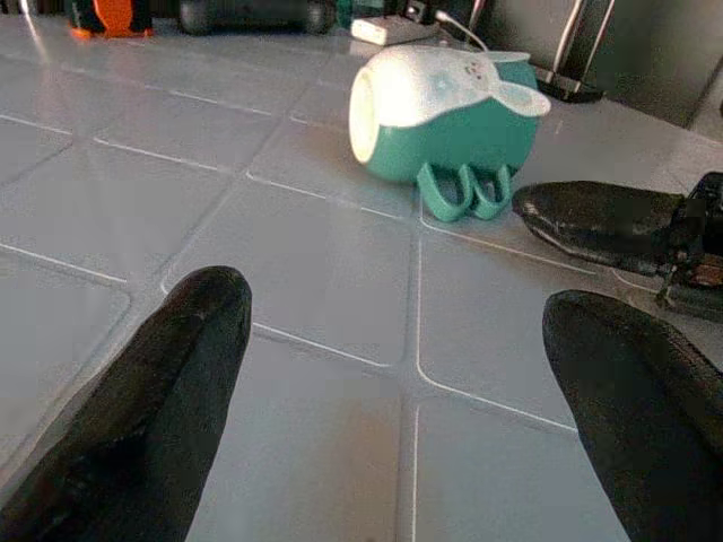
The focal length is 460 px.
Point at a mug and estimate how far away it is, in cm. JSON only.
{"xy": [443, 110], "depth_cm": 24.2}
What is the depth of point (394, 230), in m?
0.245
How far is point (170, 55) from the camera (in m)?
0.444
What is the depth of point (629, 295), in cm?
22.6
